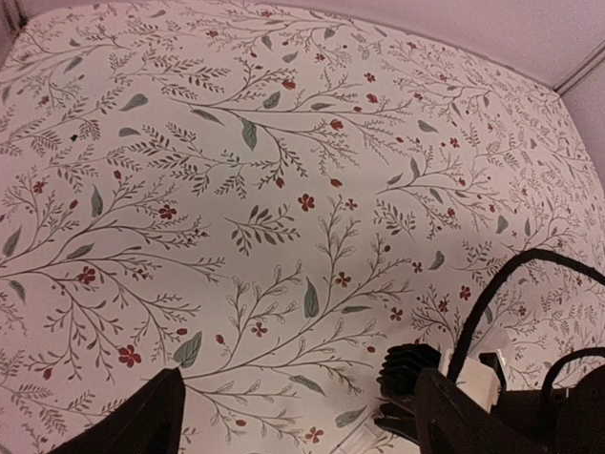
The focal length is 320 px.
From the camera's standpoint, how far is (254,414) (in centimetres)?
23.1

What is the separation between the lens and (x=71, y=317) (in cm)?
21.6

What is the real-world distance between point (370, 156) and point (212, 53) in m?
0.22

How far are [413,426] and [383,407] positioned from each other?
0.178 feet

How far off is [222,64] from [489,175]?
37.3 cm

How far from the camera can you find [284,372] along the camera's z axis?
9.82 inches

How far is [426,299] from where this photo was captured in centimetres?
30.5

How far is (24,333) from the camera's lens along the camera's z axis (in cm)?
19.7

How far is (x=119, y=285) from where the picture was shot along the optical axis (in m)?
0.24

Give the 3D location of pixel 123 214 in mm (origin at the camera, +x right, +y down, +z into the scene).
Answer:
(-157, -11, 257)

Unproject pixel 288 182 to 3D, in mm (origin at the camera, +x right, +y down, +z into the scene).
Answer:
(-13, -42, 308)

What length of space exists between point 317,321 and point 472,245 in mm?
208

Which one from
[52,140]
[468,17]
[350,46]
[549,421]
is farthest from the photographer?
[468,17]

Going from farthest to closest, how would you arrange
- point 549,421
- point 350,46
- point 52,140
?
point 350,46, point 52,140, point 549,421

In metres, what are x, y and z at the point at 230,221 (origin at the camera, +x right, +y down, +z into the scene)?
(-0.063, -0.005, 0.280)

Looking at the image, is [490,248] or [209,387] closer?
[209,387]

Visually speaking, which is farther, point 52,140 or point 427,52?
point 427,52

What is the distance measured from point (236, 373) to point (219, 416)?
3.9 centimetres

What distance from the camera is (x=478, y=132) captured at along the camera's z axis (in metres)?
0.42

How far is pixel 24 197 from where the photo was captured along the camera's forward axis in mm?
232

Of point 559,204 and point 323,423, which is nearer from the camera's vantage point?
point 323,423

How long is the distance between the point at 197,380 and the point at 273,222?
0.15m

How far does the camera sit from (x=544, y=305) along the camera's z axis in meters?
0.35
